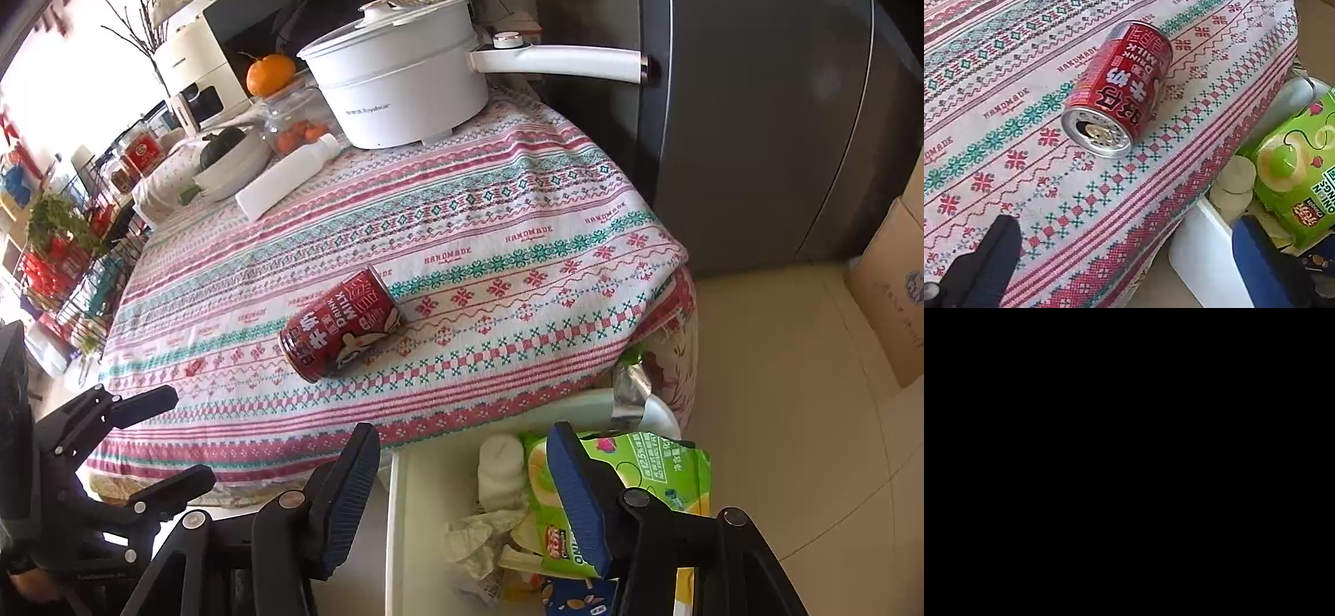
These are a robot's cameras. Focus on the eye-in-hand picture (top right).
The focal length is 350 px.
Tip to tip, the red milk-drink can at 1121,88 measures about 9.6 cm.
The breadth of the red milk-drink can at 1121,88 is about 4.9 cm.
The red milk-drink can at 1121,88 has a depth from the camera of 20.1 cm.
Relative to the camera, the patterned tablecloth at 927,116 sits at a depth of 24.7 cm.
